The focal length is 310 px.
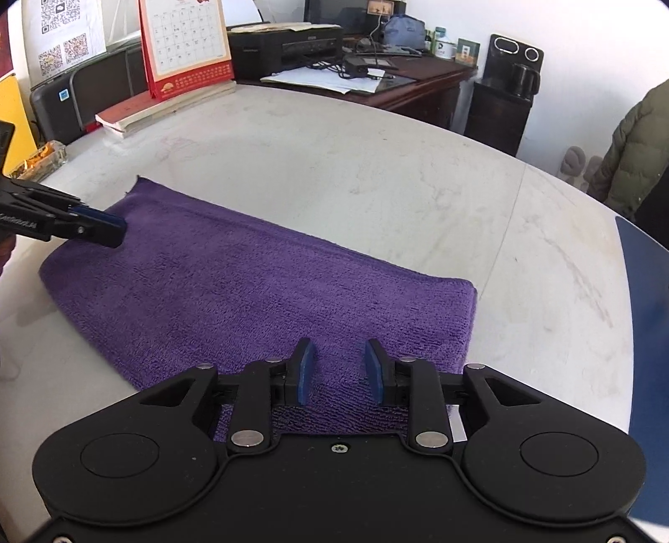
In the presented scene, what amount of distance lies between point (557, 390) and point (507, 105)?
1467 mm

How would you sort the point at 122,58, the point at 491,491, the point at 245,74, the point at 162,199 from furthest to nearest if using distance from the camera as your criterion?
the point at 245,74 > the point at 122,58 > the point at 162,199 > the point at 491,491

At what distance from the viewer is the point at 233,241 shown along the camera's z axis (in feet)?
0.720

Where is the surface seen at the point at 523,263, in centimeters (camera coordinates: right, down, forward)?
(15.0, -1.0, 22.5)

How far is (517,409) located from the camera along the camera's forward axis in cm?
6.0

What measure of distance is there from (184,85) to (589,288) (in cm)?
66.3

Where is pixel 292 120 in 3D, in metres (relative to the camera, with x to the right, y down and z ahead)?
(-0.067, -0.220, 0.402)

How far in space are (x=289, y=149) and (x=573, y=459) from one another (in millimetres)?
362

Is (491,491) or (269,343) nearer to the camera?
(491,491)

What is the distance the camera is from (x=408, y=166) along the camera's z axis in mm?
318

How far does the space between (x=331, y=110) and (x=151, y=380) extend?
437 millimetres

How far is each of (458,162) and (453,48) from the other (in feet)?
4.654

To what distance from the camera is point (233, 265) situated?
20.3cm

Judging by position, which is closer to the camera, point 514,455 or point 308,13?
point 514,455

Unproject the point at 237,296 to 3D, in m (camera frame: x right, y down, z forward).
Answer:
(-0.063, 0.013, 0.185)

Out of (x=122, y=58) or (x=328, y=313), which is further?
(x=122, y=58)

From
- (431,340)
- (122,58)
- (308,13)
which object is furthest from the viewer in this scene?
(308,13)

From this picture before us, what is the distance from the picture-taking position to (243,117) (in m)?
0.419

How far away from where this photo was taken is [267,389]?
0.252 feet

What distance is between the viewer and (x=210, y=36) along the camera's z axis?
42.1cm

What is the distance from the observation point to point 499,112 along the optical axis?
1194 mm

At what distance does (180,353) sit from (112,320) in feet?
0.221

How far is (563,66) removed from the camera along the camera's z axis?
991 millimetres
